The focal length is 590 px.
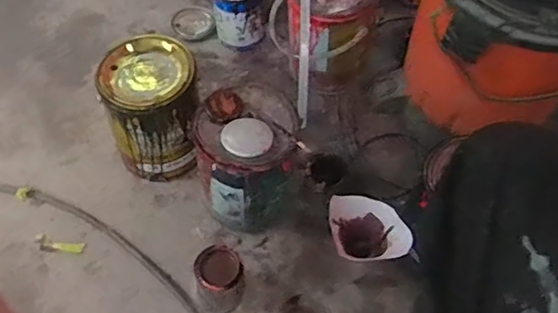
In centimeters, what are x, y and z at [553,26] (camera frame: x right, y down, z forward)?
(38.2, -18.1, 85.3)

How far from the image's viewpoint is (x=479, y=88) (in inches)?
37.56

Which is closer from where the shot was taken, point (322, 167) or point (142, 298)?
point (142, 298)

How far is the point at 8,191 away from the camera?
1.043 metres

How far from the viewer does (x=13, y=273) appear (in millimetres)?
977

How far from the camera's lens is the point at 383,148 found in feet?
3.725

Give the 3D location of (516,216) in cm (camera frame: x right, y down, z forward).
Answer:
(22.7, 5.8, 58.4)

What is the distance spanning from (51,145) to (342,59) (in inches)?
23.35

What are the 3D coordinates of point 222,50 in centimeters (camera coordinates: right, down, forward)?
(-12.1, -22.7, 126.0)

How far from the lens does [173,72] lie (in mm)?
949

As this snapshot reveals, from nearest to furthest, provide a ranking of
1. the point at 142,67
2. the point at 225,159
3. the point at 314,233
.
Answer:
1. the point at 225,159
2. the point at 142,67
3. the point at 314,233

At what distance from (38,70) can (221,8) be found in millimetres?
403

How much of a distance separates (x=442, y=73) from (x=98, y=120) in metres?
0.655

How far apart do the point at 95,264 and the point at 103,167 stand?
193 millimetres

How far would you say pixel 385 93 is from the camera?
3.847ft

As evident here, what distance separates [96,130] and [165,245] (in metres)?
0.299

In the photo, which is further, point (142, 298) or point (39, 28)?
point (39, 28)

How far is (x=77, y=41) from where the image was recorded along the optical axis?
1245 millimetres

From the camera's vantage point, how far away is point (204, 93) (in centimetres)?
118.5

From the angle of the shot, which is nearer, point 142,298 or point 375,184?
point 142,298

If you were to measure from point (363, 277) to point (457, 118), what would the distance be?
324 mm

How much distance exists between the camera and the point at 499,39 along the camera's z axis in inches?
33.92

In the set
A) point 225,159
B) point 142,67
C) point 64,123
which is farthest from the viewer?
point 64,123
